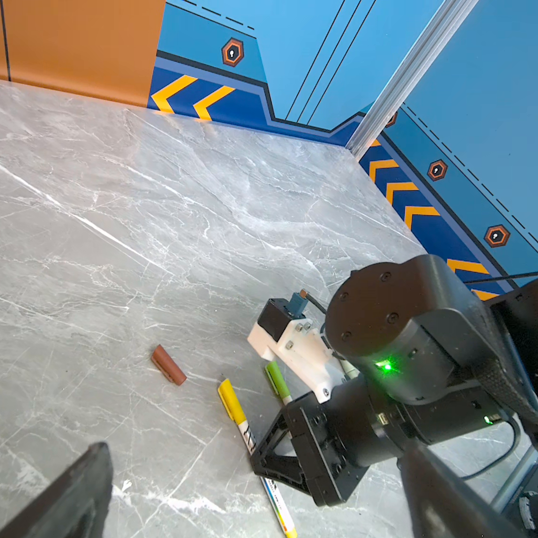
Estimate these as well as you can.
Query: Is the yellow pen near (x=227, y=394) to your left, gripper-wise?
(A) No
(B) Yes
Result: B
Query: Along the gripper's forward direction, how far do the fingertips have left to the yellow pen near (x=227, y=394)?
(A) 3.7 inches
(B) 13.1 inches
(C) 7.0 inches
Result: C
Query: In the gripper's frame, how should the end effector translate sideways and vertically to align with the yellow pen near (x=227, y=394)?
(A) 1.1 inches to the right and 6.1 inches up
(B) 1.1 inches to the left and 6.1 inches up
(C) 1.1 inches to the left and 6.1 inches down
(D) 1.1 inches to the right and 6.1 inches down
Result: C
